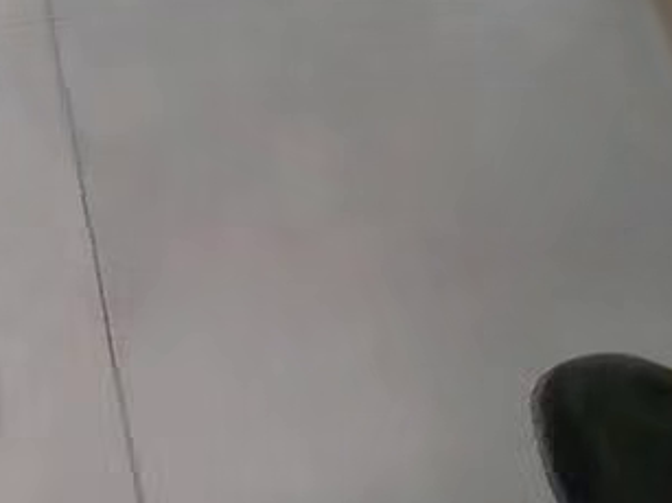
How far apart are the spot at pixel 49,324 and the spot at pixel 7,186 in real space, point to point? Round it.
13cm
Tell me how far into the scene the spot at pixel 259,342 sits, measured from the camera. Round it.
70cm
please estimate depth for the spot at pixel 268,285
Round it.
72cm
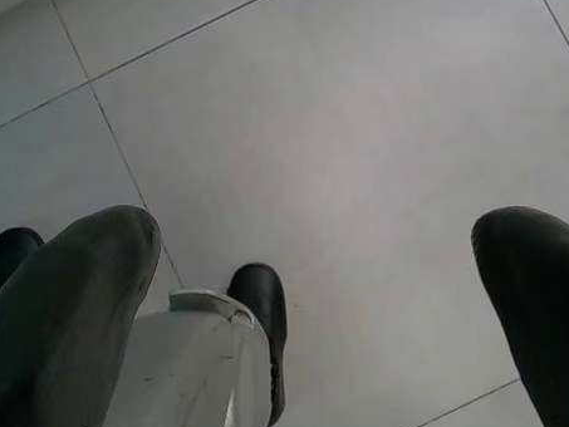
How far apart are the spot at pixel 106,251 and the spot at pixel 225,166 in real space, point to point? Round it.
55cm
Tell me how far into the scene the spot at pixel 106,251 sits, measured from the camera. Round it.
8cm
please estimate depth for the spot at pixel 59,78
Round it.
63cm
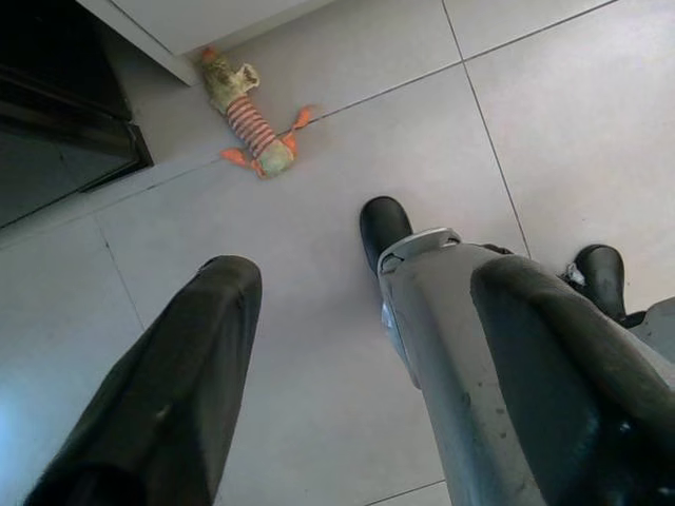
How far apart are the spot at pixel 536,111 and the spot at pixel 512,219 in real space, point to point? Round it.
15cm
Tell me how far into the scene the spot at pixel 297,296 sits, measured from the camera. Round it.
61cm
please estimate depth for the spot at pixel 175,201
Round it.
60cm
